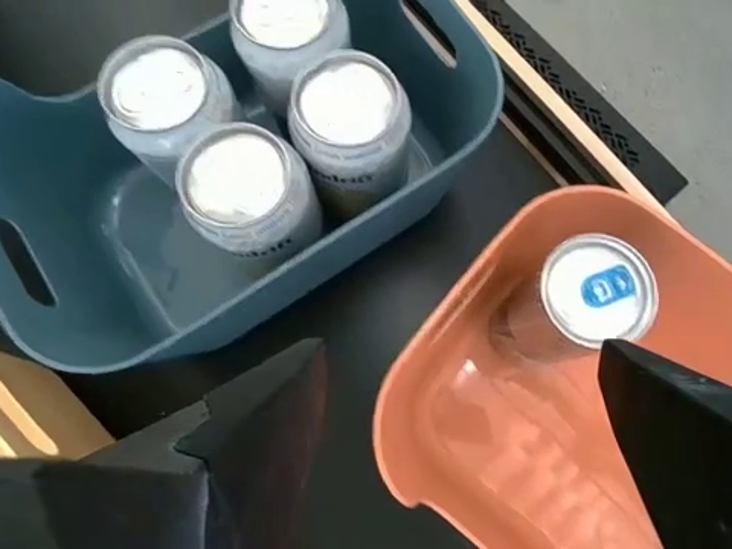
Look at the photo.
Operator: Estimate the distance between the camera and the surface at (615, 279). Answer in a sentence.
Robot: That's 20.9 cm.
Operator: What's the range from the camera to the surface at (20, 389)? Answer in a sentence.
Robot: I'd say 28.7 cm.
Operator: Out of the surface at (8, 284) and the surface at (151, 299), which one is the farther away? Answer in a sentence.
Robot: The surface at (151, 299), it's more distant.
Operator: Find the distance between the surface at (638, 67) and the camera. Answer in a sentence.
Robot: It's about 129.1 cm away.
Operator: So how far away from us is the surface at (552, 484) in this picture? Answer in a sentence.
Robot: It's 31.2 cm away.
